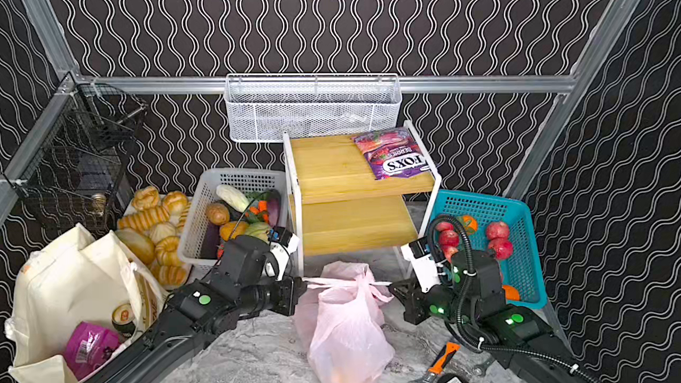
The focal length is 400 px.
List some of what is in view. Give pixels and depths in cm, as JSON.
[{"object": "purple Fox's candy bag", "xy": [391, 154], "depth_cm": 81.8}]
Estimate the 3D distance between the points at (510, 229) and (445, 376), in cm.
48.3
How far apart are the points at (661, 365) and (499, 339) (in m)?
0.412
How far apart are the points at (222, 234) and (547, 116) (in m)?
0.915
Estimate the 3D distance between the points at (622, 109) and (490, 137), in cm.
30.4
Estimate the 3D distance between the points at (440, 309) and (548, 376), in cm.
19.1
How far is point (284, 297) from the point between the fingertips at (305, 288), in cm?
10.5
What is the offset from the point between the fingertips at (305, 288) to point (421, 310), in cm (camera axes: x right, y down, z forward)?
20.4, 3.2, -6.6
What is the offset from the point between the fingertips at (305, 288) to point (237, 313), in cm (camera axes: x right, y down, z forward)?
-10.3, 1.6, -19.2
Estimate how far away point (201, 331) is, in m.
0.517
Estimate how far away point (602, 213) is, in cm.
86.5
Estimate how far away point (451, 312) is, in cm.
64.7
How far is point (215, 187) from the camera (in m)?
1.174
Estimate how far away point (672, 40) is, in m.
0.712
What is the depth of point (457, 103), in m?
1.017
